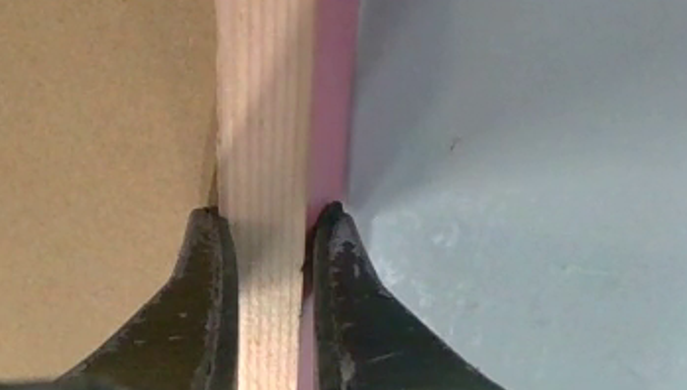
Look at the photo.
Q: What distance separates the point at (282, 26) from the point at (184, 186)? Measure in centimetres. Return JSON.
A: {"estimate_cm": 4.9}
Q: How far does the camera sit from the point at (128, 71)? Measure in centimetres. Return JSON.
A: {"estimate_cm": 13.9}
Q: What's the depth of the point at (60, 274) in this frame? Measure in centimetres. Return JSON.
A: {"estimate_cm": 17.5}
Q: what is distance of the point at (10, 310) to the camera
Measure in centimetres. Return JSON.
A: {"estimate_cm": 18.7}
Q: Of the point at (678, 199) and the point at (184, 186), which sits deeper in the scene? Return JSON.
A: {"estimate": "point at (184, 186)"}
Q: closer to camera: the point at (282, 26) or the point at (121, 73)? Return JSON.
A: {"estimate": "point at (282, 26)"}
